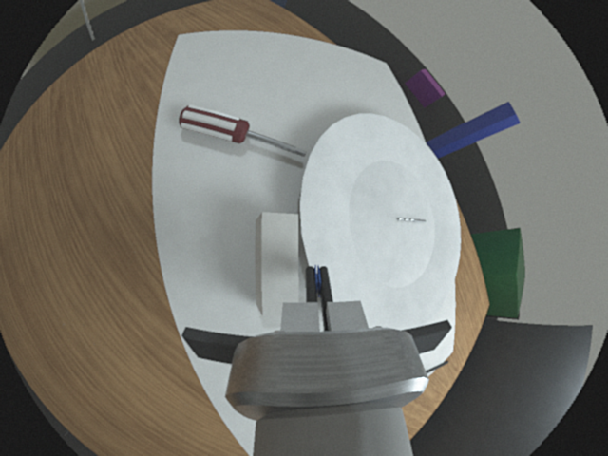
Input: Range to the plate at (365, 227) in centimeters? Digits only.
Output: 19.0
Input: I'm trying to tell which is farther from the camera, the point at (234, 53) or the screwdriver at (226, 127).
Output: point at (234, 53)
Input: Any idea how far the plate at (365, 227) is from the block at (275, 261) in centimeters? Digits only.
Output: 10.4
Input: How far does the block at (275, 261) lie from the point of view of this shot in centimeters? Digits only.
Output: 12.5
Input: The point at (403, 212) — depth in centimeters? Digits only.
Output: 21.4
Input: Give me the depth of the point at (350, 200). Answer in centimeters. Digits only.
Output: 18.7
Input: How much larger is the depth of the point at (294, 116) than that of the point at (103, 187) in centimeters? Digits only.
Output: 7.3
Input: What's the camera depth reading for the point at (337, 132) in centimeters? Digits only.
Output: 17.5
